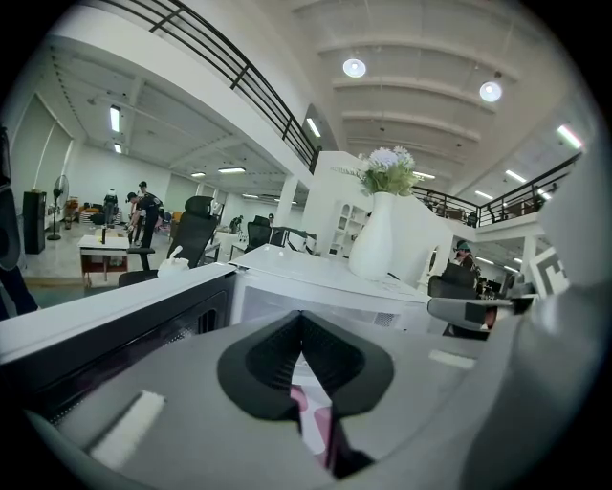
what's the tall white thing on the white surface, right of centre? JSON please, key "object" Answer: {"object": "vase with flowers"}
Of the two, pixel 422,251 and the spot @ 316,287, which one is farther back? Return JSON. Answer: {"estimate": "pixel 422,251"}
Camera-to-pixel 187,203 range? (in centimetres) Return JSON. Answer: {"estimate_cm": 96}
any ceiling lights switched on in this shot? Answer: Yes, several are on.
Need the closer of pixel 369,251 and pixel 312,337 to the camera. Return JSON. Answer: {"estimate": "pixel 312,337"}
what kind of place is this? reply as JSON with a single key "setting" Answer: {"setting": "large open indoor workspace with a railed upper level"}
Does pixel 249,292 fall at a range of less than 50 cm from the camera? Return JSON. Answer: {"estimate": true}
